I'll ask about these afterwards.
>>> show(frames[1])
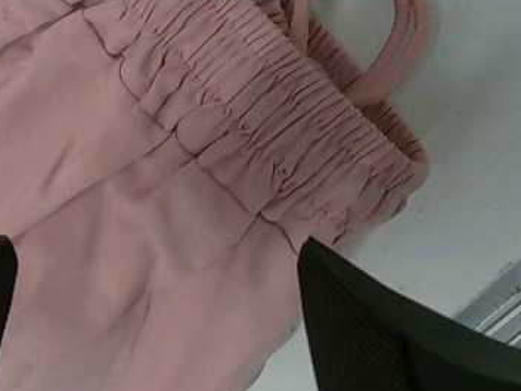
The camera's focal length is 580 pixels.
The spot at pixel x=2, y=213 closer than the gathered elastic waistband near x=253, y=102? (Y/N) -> N.
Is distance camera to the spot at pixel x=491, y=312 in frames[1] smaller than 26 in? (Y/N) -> Y.
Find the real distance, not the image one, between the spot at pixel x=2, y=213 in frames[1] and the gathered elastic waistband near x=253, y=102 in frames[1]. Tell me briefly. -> That's roughly 4.5 in.
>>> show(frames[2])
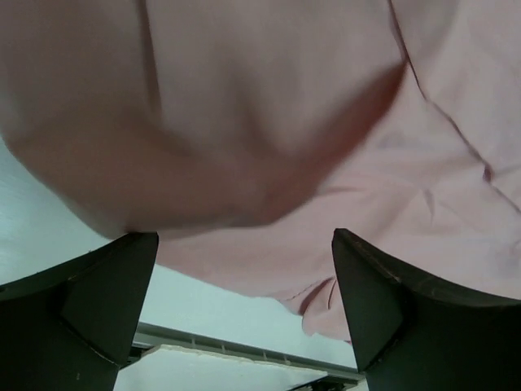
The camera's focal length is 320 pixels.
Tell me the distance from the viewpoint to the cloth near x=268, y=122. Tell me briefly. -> I'd estimate 5.9 in.
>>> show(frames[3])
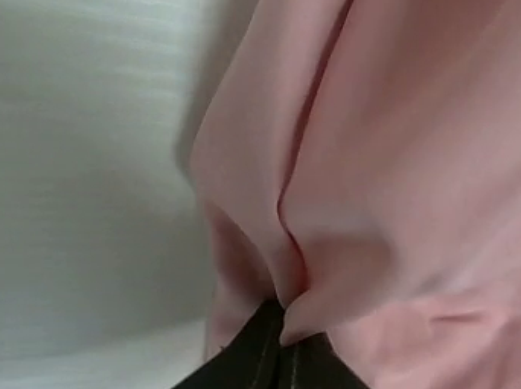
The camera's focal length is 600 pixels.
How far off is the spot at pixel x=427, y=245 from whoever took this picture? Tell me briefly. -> 5.2 in.
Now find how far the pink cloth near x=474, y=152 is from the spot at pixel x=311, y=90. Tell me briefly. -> Straight line: 1.6 in.
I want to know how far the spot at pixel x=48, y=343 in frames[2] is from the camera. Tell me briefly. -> 2.9 in.
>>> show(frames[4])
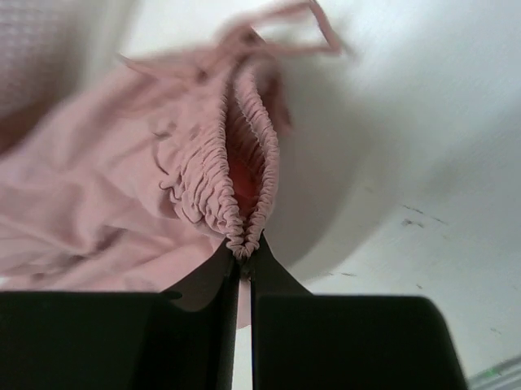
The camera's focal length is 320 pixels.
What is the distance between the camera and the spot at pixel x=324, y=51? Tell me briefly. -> Roughly 8.7 in.
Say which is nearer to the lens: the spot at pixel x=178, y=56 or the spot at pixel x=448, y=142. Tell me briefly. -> Should be the spot at pixel x=448, y=142.
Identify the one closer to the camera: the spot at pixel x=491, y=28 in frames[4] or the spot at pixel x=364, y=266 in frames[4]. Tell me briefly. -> The spot at pixel x=491, y=28 in frames[4], I think.
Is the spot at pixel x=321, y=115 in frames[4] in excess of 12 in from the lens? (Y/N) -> N.
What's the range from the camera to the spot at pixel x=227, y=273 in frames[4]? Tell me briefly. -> About 3.6 in.
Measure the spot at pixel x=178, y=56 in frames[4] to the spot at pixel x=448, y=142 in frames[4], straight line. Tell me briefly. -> They're about 8.3 in apart.
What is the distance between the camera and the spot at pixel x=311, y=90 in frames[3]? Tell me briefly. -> Around 4.8 in.
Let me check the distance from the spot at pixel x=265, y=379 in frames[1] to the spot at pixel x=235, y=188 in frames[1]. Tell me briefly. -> Looks like 5.5 in.
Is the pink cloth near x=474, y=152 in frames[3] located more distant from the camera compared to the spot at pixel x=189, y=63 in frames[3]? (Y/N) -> Y.
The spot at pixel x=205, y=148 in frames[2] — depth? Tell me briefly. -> The depth is 5.8 in.
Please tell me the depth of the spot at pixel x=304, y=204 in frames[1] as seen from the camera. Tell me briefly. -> Estimated at 7.8 in.
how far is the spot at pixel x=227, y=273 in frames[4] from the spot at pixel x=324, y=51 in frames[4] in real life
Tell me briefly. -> Roughly 7.4 in.
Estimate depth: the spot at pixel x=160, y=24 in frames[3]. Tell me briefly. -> I'd say 4.0 in.
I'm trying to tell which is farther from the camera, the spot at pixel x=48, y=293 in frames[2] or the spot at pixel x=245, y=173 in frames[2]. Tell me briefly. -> That would be the spot at pixel x=245, y=173 in frames[2].
